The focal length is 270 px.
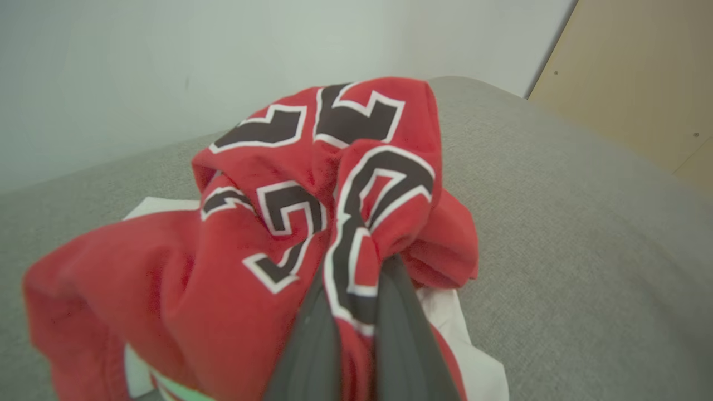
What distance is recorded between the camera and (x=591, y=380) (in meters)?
0.145

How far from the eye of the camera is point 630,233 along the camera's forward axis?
0.238 m

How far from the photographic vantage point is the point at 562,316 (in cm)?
16.7

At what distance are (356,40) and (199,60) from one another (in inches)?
11.21

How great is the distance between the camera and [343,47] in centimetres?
50.0

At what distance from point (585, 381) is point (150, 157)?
1.114 feet

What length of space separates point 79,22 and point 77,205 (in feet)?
0.833

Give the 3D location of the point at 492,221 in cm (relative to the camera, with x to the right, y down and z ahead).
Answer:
(10.7, 0.8, 21.0)

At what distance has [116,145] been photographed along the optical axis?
0.366 meters

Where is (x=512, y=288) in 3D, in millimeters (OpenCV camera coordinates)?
(102, 50, 173)

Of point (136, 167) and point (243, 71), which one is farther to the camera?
point (243, 71)

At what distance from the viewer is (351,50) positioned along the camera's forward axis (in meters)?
0.515

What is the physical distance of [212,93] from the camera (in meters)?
0.409

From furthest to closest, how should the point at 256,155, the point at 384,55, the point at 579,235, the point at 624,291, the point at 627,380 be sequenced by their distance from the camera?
the point at 384,55 → the point at 579,235 → the point at 624,291 → the point at 627,380 → the point at 256,155

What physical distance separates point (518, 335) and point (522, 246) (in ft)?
0.232

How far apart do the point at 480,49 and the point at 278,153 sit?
2.900 ft

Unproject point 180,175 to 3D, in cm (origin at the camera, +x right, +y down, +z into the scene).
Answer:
(-13.6, -2.9, 20.9)

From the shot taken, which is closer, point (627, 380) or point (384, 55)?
point (627, 380)

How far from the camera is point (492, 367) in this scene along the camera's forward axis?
0.435 ft

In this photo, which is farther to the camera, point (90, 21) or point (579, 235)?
point (90, 21)

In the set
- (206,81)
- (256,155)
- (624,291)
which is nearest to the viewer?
(256,155)

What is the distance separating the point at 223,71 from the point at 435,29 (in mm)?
488

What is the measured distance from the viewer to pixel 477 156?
0.899 feet
